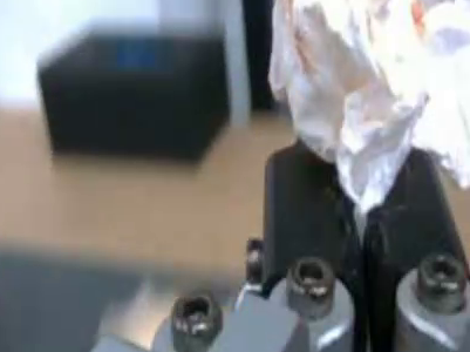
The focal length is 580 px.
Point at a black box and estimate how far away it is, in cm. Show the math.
Pixel: (123, 94)
Opposite edges: (42, 93), (227, 98)
Size in pixels = √((227 − 42)² + (98 − 93)²) = 185 px
True size ≈ 22.2 cm
Distance from the camera = focal length × true size / size in pixels = 580 × 22.2 / 185 = 69.6 cm
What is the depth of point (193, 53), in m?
0.694
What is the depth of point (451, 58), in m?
0.118
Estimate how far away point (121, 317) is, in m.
0.496
